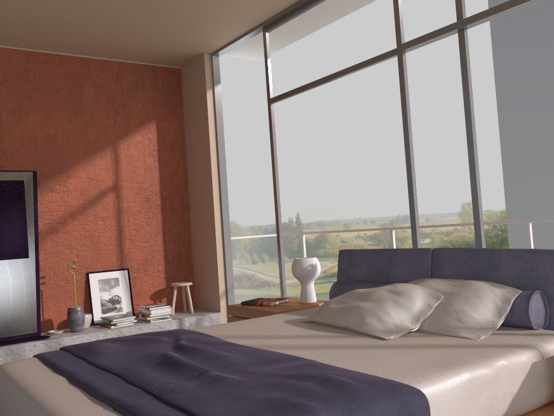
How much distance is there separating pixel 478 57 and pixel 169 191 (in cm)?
1970

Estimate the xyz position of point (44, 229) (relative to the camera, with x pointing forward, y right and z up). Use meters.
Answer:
(5.69, -2.38, -0.22)

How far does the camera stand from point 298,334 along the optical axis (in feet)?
9.88

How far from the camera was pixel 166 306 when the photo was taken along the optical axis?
5.88 m

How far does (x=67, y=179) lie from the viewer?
19.2 feet

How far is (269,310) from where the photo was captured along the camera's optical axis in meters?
4.01

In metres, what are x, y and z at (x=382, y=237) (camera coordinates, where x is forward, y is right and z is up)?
(22.86, 4.26, -1.19)

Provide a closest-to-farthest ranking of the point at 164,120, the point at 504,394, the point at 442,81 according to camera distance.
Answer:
the point at 504,394, the point at 164,120, the point at 442,81

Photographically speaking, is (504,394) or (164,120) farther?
(164,120)

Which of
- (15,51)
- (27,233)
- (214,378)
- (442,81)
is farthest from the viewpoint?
(442,81)

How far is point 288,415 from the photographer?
1649 millimetres

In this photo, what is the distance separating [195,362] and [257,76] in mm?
21896

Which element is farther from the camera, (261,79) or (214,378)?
(261,79)

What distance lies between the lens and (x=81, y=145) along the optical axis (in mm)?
5977

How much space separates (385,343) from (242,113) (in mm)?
21296

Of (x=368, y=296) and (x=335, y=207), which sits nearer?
(x=368, y=296)

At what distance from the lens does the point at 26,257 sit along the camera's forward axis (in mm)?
5160

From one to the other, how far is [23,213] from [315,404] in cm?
431

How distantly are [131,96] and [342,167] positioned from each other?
1726 centimetres

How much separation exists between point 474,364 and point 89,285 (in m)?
4.60

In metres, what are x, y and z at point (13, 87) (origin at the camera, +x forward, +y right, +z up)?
(5.61, -2.66, 1.21)

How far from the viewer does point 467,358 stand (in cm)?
229

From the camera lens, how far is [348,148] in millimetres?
23066
